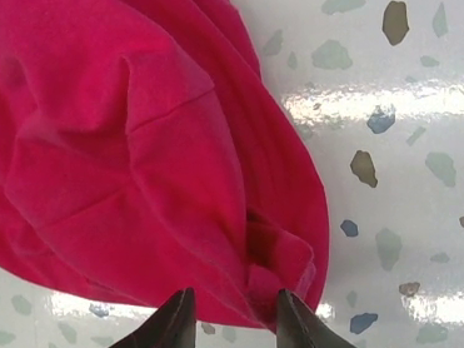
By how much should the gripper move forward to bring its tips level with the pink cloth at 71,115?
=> 7.7 cm.
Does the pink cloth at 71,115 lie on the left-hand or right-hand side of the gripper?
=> Left.
